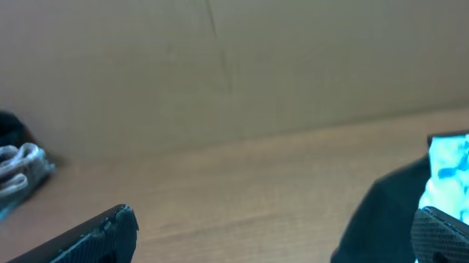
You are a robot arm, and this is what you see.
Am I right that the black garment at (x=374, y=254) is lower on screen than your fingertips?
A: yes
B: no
A: yes
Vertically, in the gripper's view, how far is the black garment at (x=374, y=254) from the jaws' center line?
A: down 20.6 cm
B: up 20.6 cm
A: down 20.6 cm
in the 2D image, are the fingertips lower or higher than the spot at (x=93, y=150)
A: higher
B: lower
B: lower
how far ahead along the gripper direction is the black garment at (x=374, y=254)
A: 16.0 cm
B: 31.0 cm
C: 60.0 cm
A: 16.0 cm
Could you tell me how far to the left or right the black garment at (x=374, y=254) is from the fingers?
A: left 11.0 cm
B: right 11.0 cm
B: right 11.0 cm
